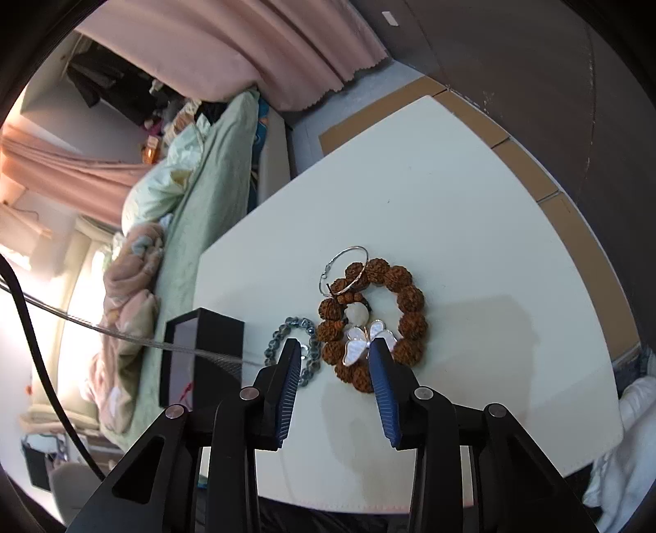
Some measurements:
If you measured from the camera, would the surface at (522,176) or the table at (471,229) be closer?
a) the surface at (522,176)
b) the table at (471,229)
b
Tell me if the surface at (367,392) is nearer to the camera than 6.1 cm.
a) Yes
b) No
b
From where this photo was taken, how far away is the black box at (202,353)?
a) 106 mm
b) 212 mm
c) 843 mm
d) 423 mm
b
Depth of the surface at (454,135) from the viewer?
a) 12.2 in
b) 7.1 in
b
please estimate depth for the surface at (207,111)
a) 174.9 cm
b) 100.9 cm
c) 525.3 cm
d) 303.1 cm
b
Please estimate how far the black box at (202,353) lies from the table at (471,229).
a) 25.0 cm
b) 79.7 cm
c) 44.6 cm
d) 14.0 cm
a
